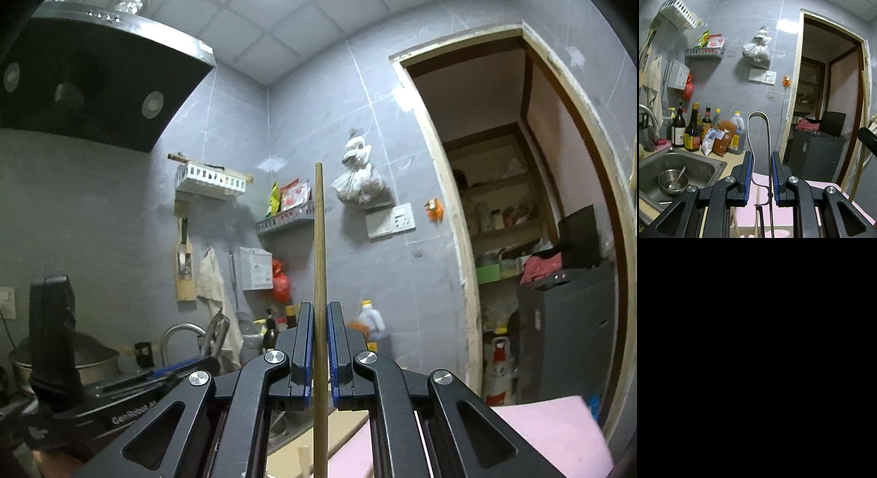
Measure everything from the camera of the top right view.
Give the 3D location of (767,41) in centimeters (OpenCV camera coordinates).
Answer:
(5.8, -48.7, 69.1)

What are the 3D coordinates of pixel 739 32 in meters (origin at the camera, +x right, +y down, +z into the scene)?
(-0.135, -0.635, 0.755)

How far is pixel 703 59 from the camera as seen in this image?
766 millimetres

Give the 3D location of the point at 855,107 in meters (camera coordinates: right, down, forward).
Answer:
(1.076, -0.132, 1.085)

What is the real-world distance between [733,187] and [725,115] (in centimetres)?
75.8

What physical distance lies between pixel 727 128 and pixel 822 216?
0.692 meters

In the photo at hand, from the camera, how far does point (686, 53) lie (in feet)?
2.186

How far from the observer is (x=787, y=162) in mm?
1671

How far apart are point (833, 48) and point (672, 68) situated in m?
2.219

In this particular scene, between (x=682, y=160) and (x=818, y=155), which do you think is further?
(x=818, y=155)

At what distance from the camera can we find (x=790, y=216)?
0.286m

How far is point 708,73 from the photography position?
2.575 ft

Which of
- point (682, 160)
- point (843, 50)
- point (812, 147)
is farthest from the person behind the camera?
point (843, 50)

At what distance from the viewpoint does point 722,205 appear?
54 millimetres

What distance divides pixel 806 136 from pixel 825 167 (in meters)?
0.434

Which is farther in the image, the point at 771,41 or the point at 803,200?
the point at 771,41

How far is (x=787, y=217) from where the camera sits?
0.284 metres

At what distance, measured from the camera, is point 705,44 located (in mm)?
688

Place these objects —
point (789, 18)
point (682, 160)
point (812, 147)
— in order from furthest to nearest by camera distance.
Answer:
1. point (812, 147)
2. point (789, 18)
3. point (682, 160)

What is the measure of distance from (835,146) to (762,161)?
896mm

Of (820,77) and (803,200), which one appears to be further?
(820,77)

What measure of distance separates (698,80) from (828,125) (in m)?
1.549

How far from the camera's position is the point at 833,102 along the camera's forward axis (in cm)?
164.0
